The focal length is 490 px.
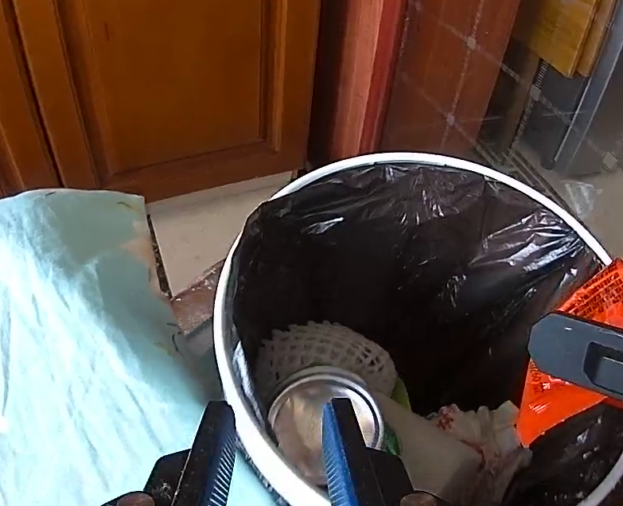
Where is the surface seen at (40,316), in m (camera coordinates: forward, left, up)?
(0.209, 0.130, -0.029)

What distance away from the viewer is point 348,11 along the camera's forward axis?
0.745m

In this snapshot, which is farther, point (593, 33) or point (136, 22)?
point (593, 33)

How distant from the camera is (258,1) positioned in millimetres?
671

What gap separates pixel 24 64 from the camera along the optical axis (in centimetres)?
57.5

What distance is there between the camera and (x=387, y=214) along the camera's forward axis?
24.8 cm

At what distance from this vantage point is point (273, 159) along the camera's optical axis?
923mm

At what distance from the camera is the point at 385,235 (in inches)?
9.96

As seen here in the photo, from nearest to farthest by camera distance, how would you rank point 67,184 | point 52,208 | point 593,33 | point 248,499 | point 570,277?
point 248,499 → point 570,277 → point 52,208 → point 67,184 → point 593,33

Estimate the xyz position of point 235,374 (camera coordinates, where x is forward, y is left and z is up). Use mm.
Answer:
(170, 27, -43)

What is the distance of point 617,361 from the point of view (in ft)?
0.371

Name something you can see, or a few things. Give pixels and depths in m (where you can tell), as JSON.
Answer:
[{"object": "glass door", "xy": [576, 7]}, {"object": "metal can", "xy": [316, 402]}, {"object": "orange snack wrapper", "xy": [600, 301], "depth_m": 0.162}, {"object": "white trash bin", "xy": [234, 397]}]

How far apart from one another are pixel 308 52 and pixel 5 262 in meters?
0.660

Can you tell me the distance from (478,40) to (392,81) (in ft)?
0.682

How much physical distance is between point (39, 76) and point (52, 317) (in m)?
0.551

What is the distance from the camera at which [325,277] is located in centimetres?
25.4

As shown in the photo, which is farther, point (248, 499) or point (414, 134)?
point (414, 134)

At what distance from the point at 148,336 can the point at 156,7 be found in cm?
56.7
